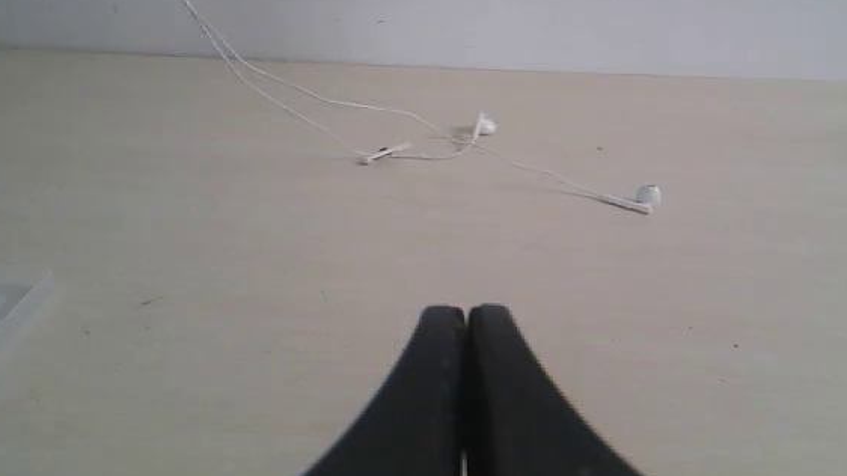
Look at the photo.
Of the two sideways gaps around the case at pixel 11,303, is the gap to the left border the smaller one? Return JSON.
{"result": "yes"}

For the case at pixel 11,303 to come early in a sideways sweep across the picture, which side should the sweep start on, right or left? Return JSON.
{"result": "left"}

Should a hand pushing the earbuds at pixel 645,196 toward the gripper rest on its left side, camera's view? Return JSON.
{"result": "no"}

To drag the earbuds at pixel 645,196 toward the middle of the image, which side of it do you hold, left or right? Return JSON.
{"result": "left"}

